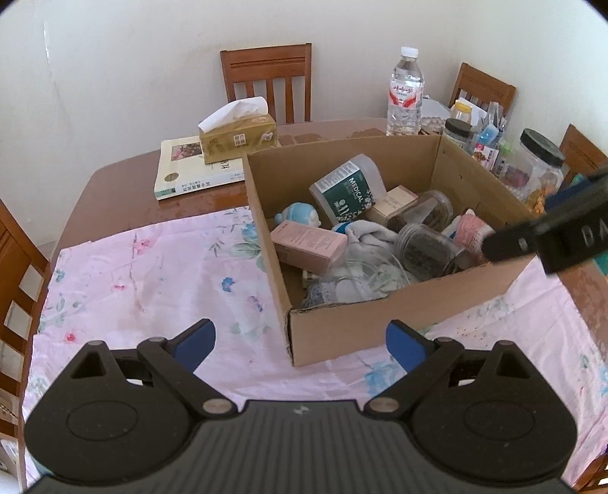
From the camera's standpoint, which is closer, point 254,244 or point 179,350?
point 179,350

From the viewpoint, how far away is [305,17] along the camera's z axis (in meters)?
0.89

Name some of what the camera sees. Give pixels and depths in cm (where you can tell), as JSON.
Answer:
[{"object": "pink floral cloth", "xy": [152, 274], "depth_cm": 31.8}, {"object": "dark glass jar", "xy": [429, 249]}, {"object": "gold tissue box", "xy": [239, 137], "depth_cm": 43.7}, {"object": "black-lidded jar", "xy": [540, 156]}, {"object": "book", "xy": [182, 179], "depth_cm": 43.0}, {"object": "cardboard box", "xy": [380, 327]}]

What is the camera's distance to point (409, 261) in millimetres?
283

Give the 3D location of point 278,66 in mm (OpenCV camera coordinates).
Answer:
(-95, -805, 1009)

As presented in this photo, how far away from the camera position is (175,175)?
1.438ft

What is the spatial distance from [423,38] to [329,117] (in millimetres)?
685

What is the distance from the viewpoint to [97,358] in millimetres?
74

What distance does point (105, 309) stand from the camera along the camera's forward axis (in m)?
0.28

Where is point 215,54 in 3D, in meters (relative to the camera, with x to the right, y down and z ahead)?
(-0.361, -0.846, 0.932)

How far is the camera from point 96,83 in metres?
0.82

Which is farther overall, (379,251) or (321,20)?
(321,20)

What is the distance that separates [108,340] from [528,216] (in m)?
0.50

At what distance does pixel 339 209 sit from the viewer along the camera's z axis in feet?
1.11

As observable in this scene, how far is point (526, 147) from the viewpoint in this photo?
12.85 inches

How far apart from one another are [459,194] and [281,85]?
103.1 cm

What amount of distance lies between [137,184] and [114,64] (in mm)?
902

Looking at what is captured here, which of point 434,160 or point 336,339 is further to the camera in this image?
point 434,160
